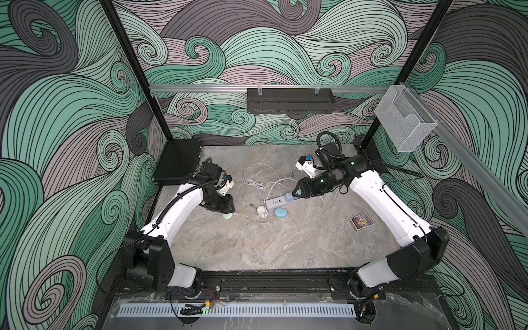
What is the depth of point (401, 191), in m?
0.96
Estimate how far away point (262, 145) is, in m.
1.26
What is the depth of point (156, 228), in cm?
44.5
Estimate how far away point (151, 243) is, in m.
0.44
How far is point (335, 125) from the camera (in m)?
1.17
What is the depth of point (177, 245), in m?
0.85
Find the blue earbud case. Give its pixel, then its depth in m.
(280, 212), 0.936 m
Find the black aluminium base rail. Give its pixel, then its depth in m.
(337, 285), 0.746 m
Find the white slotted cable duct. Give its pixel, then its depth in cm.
(347, 309), 71.2 cm
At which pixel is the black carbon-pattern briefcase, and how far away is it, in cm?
(178, 161), 109.0 cm
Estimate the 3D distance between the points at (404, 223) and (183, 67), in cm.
99.4
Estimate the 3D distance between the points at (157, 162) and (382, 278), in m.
1.09
